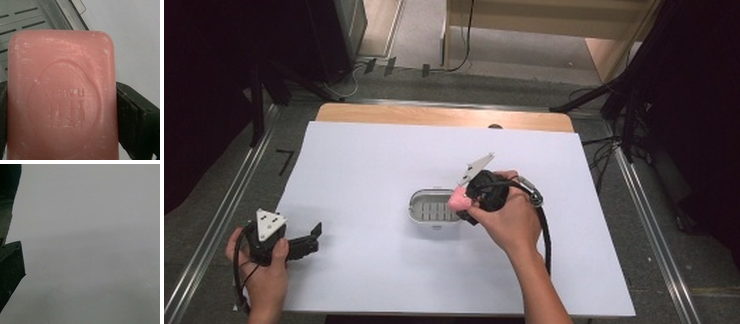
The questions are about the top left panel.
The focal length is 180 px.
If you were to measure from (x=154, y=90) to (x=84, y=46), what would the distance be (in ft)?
0.487

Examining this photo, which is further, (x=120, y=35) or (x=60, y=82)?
(x=120, y=35)

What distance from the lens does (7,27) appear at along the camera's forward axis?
0.152m

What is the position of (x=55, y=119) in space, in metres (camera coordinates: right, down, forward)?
(-0.011, 0.018, 0.080)

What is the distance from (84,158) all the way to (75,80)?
3.6cm

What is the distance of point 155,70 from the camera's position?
218 millimetres

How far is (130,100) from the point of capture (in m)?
0.084

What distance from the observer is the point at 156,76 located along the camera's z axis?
0.216 metres

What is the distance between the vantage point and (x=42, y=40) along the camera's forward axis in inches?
3.35

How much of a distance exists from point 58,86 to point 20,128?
0.085 feet

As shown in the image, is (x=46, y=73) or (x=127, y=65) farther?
(x=127, y=65)

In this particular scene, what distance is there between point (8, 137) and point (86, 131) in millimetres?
37

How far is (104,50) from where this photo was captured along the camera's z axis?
0.091m

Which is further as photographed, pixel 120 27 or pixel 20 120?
pixel 120 27

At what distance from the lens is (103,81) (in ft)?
0.289

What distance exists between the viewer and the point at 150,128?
7.7cm

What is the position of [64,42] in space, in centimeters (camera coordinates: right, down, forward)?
(-0.8, -1.8, 8.7)

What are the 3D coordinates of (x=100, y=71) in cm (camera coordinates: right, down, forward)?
(0.9, -0.4, 8.9)

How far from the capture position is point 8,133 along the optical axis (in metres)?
0.078

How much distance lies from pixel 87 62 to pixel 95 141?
1.46 inches
